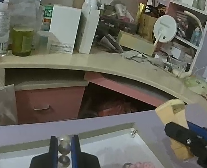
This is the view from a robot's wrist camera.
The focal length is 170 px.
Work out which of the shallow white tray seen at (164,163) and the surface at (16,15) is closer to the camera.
shallow white tray seen at (164,163)
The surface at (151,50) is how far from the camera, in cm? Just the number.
97.6
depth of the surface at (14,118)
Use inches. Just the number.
22.5
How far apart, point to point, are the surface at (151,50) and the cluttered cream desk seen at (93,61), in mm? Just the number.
434
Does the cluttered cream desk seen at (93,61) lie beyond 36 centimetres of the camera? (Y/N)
Y
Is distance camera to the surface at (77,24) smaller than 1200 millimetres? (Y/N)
Y
